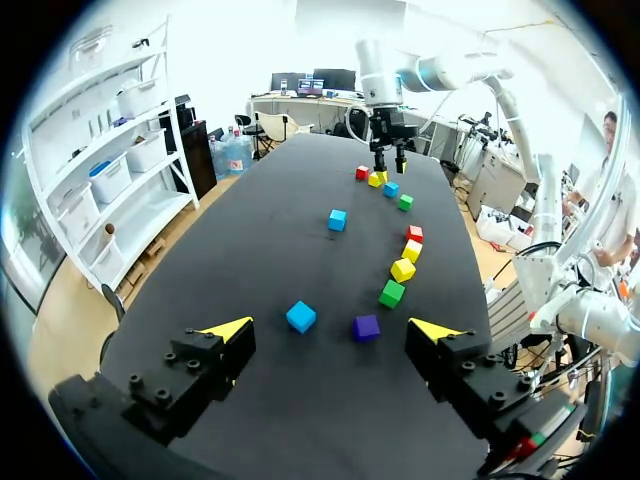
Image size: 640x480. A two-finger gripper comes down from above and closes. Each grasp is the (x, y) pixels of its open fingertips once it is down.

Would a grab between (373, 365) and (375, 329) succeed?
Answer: No

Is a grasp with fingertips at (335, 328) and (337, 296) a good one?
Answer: No

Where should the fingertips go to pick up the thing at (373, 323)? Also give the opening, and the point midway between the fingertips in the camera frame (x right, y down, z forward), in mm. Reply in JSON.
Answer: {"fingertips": [[360, 349], [361, 314]], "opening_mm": 57, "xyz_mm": [46, 129, 291]}

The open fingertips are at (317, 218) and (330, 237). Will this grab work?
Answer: No

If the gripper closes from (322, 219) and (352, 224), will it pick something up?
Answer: Yes

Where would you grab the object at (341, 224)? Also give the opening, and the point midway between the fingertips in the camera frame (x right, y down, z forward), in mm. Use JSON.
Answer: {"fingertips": [[324, 221], [348, 226]], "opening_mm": 52, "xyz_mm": [14, -45, 452]}

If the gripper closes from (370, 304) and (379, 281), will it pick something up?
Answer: No

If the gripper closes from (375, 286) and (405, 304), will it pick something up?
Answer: Yes

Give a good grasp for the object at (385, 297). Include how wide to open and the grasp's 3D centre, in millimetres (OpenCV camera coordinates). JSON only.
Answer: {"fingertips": [[376, 290], [402, 304]], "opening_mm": 51, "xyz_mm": [100, 88, 335]}

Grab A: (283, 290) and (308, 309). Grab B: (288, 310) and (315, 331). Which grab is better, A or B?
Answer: B

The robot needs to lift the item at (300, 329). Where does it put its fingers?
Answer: [[281, 334], [320, 306]]

